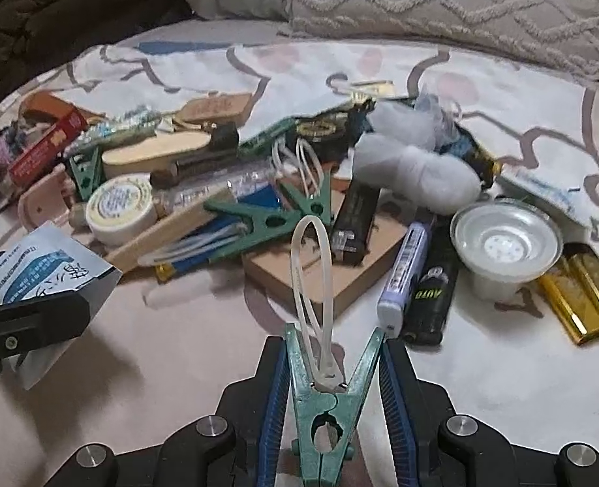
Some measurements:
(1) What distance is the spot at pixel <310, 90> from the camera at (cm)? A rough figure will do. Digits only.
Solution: 41
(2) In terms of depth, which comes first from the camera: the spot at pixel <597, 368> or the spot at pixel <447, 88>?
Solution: spot at pixel <597, 368>
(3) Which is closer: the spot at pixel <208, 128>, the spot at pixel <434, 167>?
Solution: spot at pixel <434, 167>
